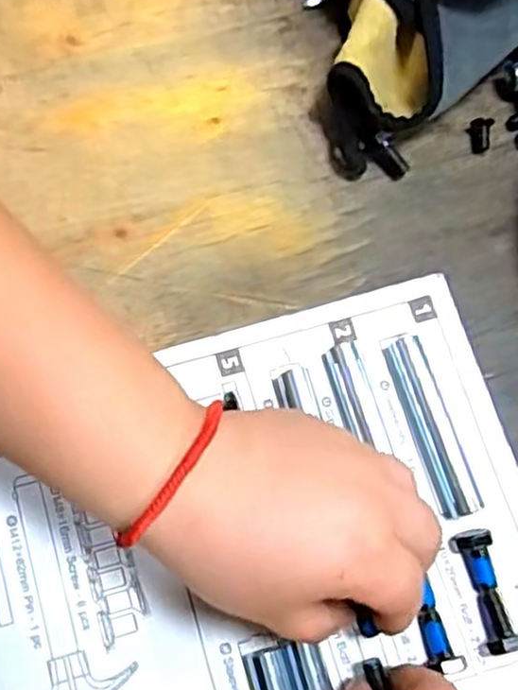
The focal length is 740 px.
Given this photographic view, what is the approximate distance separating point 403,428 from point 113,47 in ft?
0.874

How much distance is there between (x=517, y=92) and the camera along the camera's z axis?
431 mm

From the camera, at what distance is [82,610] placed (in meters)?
0.334

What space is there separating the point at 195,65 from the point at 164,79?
0.020m

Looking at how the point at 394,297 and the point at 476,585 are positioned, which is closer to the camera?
the point at 476,585

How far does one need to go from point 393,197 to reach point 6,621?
0.957 ft

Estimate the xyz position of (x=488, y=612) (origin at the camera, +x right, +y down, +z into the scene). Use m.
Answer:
(0.104, 0.123, 0.353)

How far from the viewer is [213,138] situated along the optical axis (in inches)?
16.19

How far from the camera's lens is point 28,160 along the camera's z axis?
0.395m

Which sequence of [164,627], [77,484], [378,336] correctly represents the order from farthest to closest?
[378,336], [164,627], [77,484]

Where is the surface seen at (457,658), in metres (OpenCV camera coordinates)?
(0.087, 0.138, 0.336)

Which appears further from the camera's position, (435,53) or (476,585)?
(435,53)

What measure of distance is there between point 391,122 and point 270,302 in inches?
4.65

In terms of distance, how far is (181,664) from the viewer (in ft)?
1.092

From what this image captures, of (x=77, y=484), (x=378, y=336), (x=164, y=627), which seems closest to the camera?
(x=77, y=484)

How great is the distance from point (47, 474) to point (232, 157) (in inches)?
8.64

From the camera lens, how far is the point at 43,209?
15.28 inches

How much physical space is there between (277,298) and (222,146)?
0.305 ft

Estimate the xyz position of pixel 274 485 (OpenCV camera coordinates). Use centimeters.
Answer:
(0.5, 5.0, 26.5)

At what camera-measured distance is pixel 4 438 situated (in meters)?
0.261

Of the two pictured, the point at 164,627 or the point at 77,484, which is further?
the point at 164,627

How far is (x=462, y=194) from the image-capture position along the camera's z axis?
1.375ft

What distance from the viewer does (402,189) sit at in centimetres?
41.6
